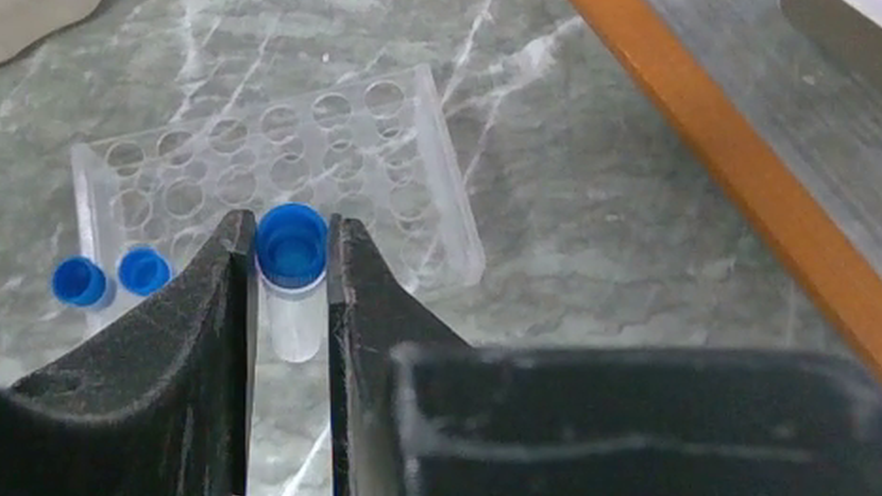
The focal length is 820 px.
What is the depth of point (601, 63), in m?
0.32
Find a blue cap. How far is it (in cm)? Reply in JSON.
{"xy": [289, 236], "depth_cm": 14.6}
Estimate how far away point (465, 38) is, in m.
0.33
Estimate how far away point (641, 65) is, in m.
0.30
